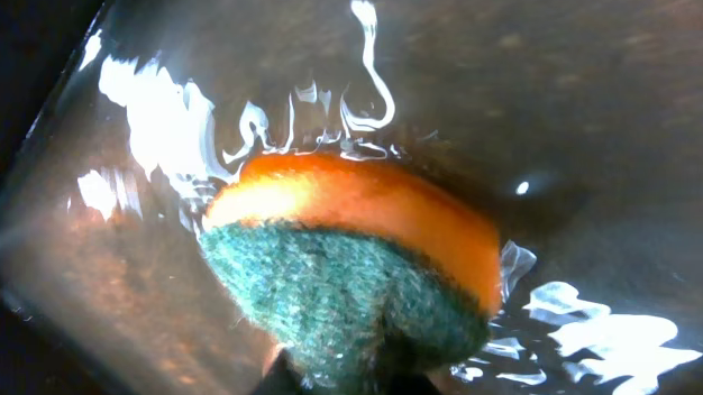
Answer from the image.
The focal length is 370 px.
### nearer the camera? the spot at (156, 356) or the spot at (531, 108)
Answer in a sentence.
Of the spot at (156, 356) and the spot at (531, 108), the one in front from the camera's view is the spot at (531, 108).

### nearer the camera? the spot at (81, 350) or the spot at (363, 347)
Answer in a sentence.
Of the spot at (81, 350) and the spot at (363, 347), the one in front from the camera's view is the spot at (363, 347).

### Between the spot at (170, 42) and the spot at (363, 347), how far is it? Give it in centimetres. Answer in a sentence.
Measured point to point, the spot at (363, 347) and the spot at (170, 42) are 7.3 centimetres apart.

